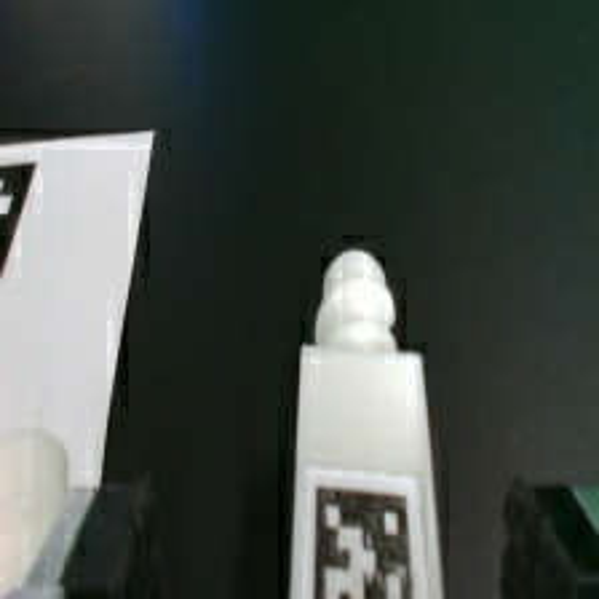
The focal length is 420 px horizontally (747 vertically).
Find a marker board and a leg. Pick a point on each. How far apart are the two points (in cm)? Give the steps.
Marker board: at (68, 268), depth ≈ 16.3 cm
Leg: at (362, 442), depth ≈ 9.6 cm
Offset in the image plane ≈ 10.7 cm
Depth offset = 16.3 - 9.6 = 6.7 cm
Total distance = sqrt(offset in the image plane^2 + depth offset^2) = sqrt(10.7^2 + 6.7^2) = 12.6 cm
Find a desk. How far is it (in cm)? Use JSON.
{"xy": [228, 322], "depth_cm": 15.2}
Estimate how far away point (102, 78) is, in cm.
21.6
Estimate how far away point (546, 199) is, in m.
0.177
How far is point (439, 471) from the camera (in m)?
0.129
